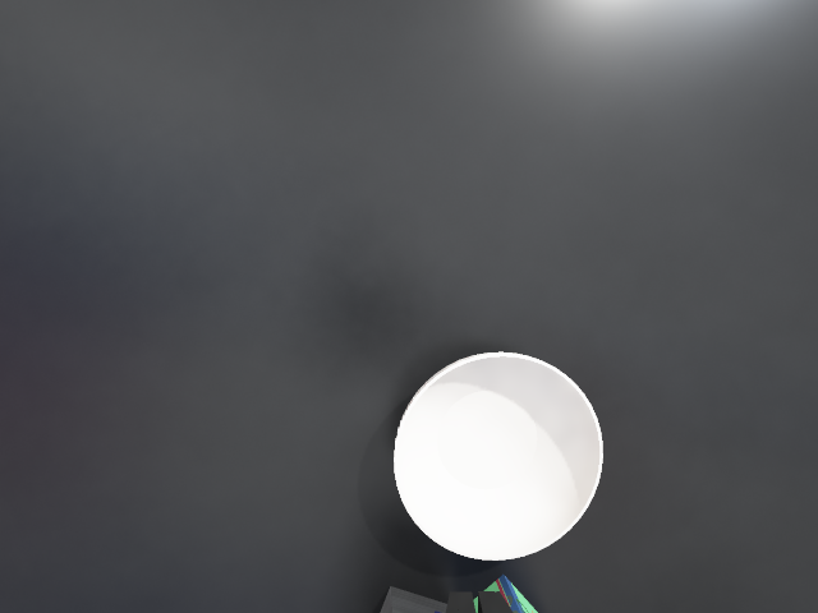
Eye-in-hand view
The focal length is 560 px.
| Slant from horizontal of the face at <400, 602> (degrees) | 90 deg |
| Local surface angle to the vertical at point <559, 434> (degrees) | 57 deg |
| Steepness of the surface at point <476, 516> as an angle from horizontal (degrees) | 35 deg |
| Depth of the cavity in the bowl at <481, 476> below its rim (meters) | 0.024 m |
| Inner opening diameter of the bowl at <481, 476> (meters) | 0.087 m |
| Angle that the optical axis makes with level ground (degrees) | 84 deg |
